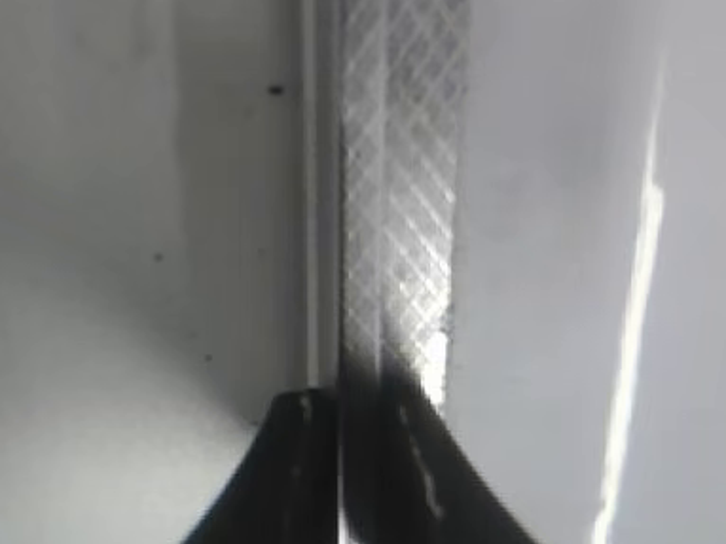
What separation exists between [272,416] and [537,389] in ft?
0.165

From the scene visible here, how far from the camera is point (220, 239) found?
12.2 cm

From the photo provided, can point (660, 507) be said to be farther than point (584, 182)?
Yes

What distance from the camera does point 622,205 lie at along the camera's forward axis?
135 millimetres

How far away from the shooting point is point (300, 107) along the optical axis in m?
0.117

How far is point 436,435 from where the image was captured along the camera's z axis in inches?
4.12

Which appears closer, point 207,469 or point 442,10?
point 442,10

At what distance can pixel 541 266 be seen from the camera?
0.442 ft

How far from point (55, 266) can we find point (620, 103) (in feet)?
0.255

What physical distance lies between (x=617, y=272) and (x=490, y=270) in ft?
0.067

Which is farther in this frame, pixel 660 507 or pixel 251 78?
pixel 660 507

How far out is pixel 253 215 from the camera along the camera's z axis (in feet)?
0.398

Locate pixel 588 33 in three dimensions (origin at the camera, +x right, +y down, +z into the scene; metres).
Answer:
(0.029, -0.031, 0.122)

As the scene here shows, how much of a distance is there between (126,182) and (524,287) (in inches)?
2.28

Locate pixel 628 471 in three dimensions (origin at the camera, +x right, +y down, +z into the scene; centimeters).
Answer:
(4.3, 3.2, 15.6)

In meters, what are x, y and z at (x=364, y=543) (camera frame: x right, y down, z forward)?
(0.000, 0.036, 0.129)

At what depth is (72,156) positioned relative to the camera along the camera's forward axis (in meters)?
0.112

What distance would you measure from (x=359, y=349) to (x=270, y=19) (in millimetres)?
43

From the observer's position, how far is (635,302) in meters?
0.142

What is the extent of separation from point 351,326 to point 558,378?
41 mm

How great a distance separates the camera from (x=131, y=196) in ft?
0.380
